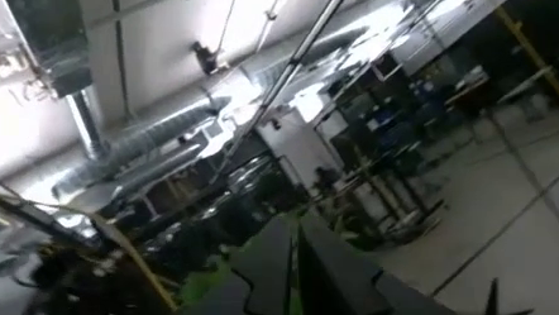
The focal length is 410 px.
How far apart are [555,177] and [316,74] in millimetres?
2613

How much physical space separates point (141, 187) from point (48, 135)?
3.833 feet

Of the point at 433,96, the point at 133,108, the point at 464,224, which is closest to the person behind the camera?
the point at 464,224

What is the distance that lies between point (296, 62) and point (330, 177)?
1.39m

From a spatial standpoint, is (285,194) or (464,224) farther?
(285,194)

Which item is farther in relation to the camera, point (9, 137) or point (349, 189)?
point (349, 189)

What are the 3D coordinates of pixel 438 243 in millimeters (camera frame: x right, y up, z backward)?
(1436, -781, -3788)

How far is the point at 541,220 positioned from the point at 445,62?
224.2 cm

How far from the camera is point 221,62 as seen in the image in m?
4.50

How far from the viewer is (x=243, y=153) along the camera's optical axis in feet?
15.40

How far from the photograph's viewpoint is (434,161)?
4764mm

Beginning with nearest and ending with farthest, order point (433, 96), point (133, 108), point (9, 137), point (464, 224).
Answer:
point (9, 137) < point (464, 224) < point (133, 108) < point (433, 96)

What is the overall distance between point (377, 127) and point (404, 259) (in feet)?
5.43

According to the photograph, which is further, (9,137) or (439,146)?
(439,146)

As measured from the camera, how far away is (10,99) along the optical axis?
2835 mm

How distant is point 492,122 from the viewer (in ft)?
14.86

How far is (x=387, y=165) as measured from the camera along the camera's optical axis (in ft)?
15.75

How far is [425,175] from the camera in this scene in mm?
4766

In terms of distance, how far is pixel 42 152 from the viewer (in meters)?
3.65

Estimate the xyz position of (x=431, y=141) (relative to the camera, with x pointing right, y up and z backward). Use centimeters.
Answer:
(173.9, 18.7, -479.8)

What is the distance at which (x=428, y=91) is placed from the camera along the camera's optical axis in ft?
15.89

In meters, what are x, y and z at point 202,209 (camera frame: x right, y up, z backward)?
(-0.847, -0.572, -4.505)

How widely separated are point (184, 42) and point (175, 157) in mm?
1336
